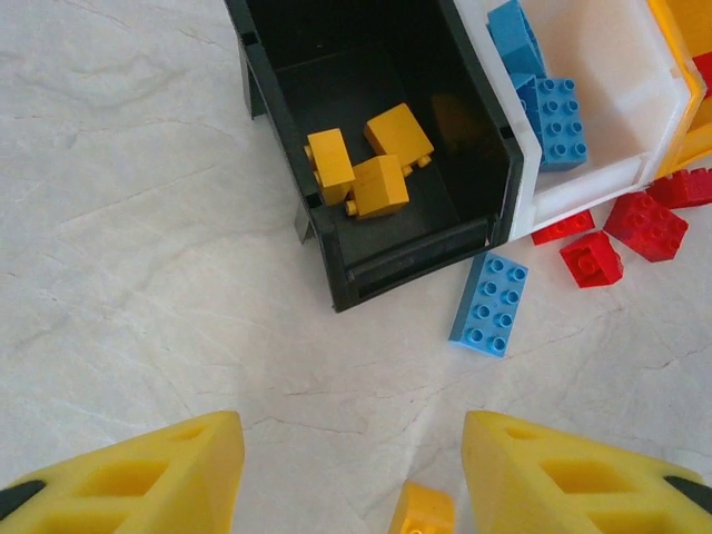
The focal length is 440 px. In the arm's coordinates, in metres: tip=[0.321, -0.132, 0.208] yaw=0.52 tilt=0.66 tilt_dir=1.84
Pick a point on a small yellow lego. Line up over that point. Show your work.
Small yellow lego: pixel (423, 514)
Spot straight below the gripper: (295, 376)
Gap right in the picture ≈ 0.077 m
Gap up in the picture ≈ -0.081 m
Picture right, in the arm's axes = (cos(yaw), sin(yaw)) = (cos(0.52), sin(0.52)) = (0.868, 0.497)
Picture up, in the arm's axes = (-sin(yaw), cos(yaw)) = (-0.497, 0.868)
Move = gap right × picture right + gap up × picture up = 0.077 × (0.868, 0.497) + (-0.081) × (-0.497, 0.868) = (0.107, -0.032) m
New position = tip + move = (0.321, -0.132) + (0.107, -0.032) = (0.428, -0.164) m
Distance to move = √(0.107² + (-0.032)²) = 0.112 m
Lined up already (within 0.02 m)? 0.112 ≥ 0.02, so no
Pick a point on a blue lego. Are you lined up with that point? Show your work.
Blue lego: pixel (491, 303)
Spot straight below the gripper: (295, 376)
Gap right in the picture ≈ 0.125 m
Gap up in the picture ≈ 0.046 m
Picture right, in the arm's axes = (cos(yaw), sin(yaw)) = (cos(0.52), sin(0.52)) = (0.868, 0.497)
Picture up, in the arm's axes = (-sin(yaw), cos(yaw)) = (-0.497, 0.868)
Move = gap right × picture right + gap up × picture up = 0.125 × (0.868, 0.497) + 0.046 × (-0.497, 0.868) = (0.086, 0.102) m
New position = tip + move = (0.321, -0.132) + (0.086, 0.102) = (0.407, -0.030) m
Distance to move = √(0.086² + 0.102²) = 0.133 m
Lined up (within 0.02 m)? 0.133 ≥ 0.02, so no
